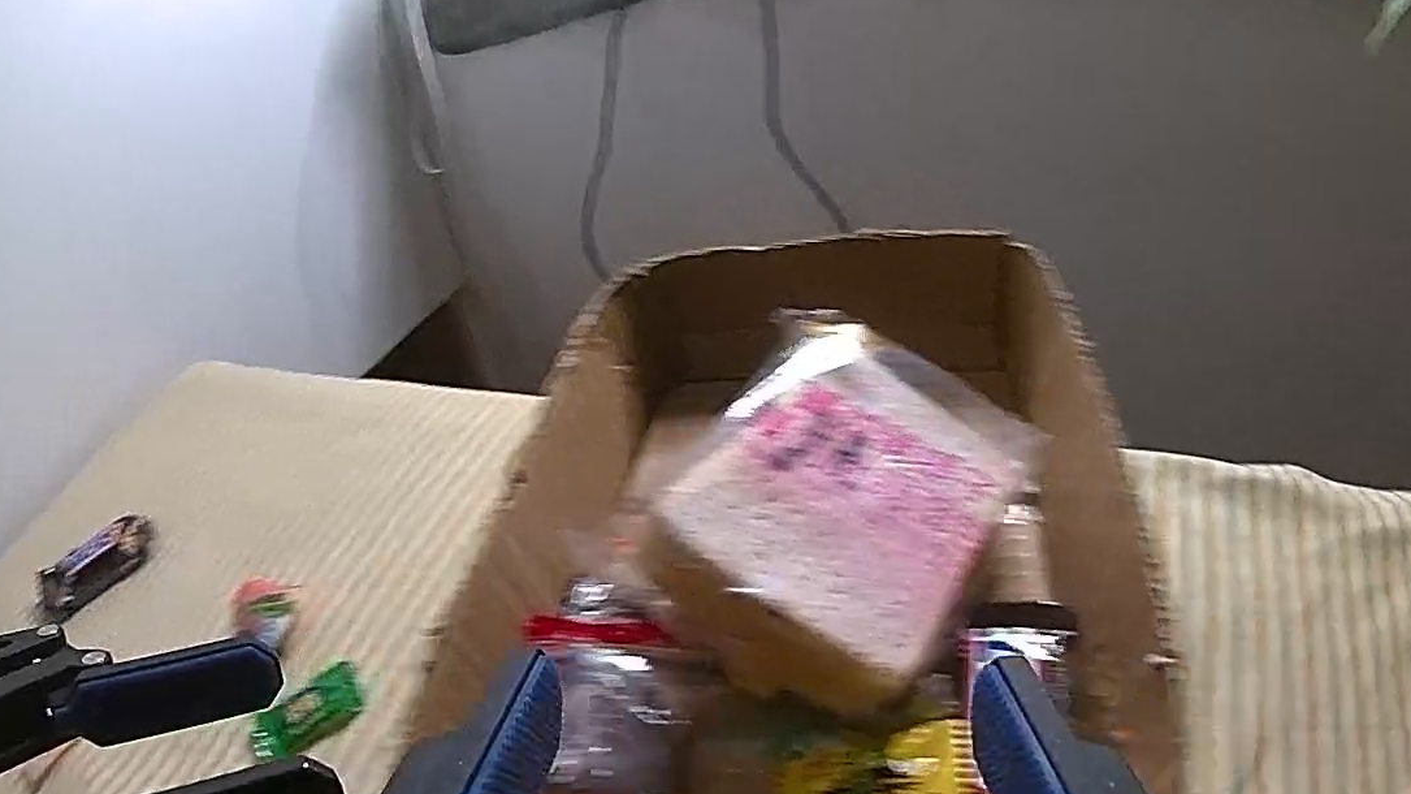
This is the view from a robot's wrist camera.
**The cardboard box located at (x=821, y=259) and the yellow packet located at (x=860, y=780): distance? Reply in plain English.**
Straight-line distance, the cardboard box located at (x=821, y=259) to the yellow packet located at (x=860, y=780): 21.0 centimetres.

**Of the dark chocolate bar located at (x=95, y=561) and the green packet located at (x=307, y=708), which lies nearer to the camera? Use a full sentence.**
Of the dark chocolate bar located at (x=95, y=561) and the green packet located at (x=307, y=708), the shallower in depth is the green packet.

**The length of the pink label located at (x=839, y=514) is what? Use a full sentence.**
Physically, the pink label located at (x=839, y=514) is about 7.1 centimetres in length.

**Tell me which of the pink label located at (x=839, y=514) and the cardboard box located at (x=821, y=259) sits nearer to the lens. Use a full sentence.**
Between the pink label located at (x=839, y=514) and the cardboard box located at (x=821, y=259), the one closer to the camera is the pink label.

